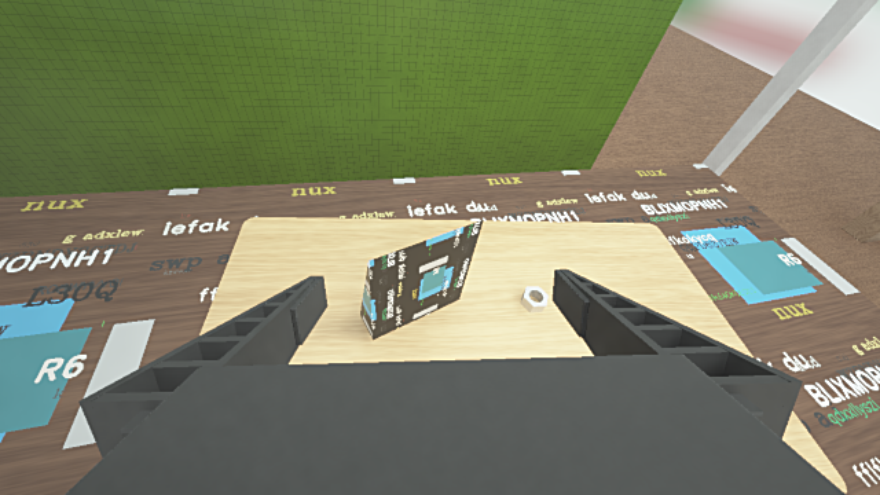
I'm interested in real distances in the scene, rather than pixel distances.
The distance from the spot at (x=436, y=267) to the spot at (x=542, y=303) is 14cm.
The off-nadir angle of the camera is 42°.
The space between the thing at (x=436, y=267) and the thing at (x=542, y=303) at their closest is 7cm.
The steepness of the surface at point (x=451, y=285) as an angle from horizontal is 90°.
